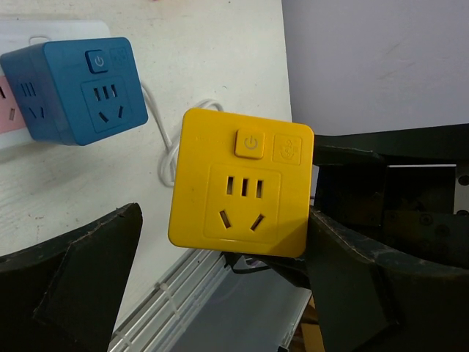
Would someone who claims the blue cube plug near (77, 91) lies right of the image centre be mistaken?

yes

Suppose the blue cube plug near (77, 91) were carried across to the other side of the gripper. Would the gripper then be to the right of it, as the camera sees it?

no

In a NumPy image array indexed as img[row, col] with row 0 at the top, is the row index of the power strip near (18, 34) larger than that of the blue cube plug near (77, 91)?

no

